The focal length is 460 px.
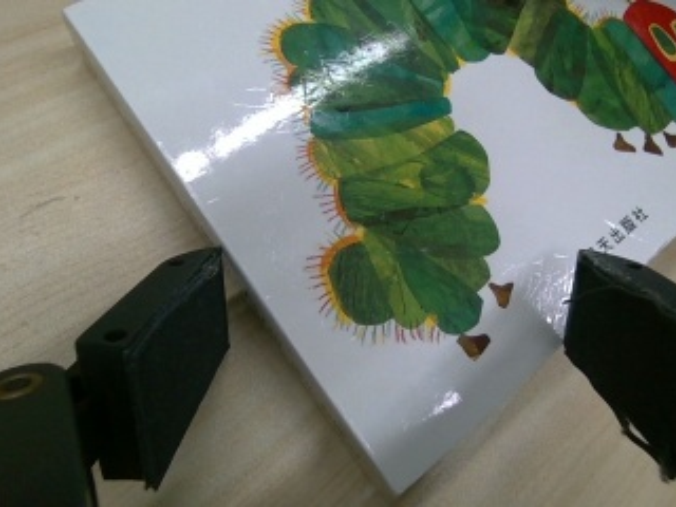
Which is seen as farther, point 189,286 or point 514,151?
point 514,151

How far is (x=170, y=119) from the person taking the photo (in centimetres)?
9.5

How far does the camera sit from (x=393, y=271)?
0.10 m

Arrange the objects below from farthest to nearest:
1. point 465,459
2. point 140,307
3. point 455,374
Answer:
point 465,459
point 455,374
point 140,307

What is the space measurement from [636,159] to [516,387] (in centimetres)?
8.2

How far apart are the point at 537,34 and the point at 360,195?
0.09m

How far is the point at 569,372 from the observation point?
0.424 feet

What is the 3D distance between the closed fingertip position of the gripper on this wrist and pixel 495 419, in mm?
45

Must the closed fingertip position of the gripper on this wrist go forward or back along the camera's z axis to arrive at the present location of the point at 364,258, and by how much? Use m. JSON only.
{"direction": "back", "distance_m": 0.019}

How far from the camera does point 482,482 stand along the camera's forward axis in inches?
4.35

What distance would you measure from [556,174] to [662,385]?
0.207 feet

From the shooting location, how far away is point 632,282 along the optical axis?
77 millimetres

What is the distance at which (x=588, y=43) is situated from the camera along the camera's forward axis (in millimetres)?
142

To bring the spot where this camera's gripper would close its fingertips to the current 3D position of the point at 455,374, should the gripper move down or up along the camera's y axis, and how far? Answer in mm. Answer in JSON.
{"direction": "down", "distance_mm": 17}

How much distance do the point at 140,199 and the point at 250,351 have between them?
46 mm

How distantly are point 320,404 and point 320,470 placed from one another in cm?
1.4

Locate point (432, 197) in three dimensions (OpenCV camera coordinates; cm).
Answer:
(2.1, -1.2, 10.1)

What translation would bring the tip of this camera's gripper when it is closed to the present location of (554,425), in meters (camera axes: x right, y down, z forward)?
(0.044, 0.039, 0.009)

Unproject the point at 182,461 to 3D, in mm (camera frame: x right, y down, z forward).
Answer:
(-32, 43, 96)

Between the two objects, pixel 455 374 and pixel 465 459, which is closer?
pixel 455 374

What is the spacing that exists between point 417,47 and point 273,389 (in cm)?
9.2

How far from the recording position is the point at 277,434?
102 millimetres

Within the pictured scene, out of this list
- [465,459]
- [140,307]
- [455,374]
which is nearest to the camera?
[140,307]

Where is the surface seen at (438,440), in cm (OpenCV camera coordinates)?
(1.9, 3.6, 8.7)

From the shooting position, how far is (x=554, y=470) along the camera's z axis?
0.12 m

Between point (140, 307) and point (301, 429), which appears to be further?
point (301, 429)

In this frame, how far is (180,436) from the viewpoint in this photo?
0.07 metres
